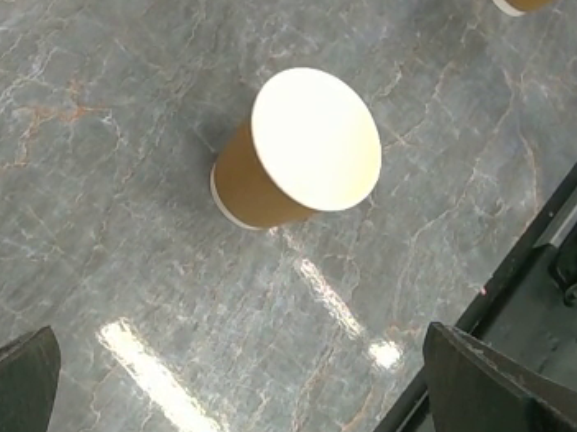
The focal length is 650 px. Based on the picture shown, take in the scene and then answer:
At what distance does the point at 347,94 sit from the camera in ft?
1.320

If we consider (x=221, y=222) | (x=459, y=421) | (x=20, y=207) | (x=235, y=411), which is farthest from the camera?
(x=221, y=222)

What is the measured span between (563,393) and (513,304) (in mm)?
481

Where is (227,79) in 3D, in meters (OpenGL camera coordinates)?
(-0.045, 0.099, -0.476)

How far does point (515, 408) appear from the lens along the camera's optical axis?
0.100 meters

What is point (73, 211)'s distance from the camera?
1.276 feet

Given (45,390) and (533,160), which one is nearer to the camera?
(45,390)

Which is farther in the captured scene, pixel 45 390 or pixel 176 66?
pixel 176 66

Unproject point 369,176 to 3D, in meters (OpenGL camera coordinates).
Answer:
(0.048, 0.023, -0.394)

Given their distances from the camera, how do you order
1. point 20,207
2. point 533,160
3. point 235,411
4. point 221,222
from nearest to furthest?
point 20,207, point 235,411, point 221,222, point 533,160

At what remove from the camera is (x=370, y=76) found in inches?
21.65

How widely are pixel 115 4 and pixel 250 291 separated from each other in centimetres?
21.8

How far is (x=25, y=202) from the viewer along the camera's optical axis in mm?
376

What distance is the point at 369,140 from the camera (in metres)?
0.402

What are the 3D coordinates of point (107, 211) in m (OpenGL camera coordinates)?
(-0.114, 0.003, -0.400)

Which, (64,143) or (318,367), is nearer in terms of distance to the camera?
(64,143)

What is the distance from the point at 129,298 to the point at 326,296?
14.6cm

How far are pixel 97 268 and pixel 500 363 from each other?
12.23 inches

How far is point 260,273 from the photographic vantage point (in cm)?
44.3

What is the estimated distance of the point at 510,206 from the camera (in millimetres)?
594

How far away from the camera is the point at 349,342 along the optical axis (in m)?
0.464

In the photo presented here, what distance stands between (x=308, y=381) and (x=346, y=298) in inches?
2.77

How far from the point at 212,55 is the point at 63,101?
120mm
